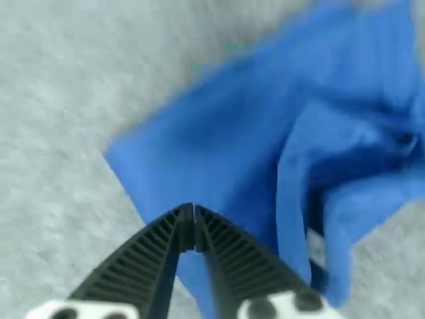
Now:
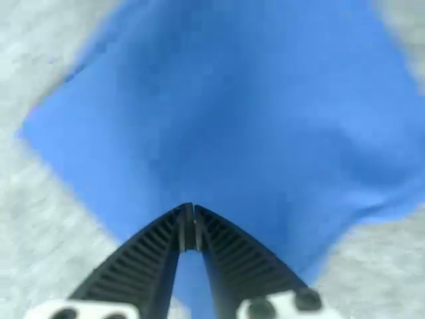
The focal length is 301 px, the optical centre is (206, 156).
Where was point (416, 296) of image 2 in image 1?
out of view
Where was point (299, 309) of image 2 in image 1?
on the gripper
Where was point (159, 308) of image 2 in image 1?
on the gripper
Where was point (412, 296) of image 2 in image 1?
out of view
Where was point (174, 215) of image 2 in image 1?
on the gripper
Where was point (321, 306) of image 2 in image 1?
on the gripper
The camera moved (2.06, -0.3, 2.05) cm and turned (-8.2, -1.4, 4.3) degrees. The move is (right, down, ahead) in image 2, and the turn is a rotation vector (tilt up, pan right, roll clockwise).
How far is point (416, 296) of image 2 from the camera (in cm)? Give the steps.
Same point in image 1: out of view, so can't triangulate
Estimated depth: about 17.1 cm
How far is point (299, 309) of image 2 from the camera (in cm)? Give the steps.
Same point in image 1: it moves with the camera, so can't triangulate
Estimated depth: about 7.3 cm
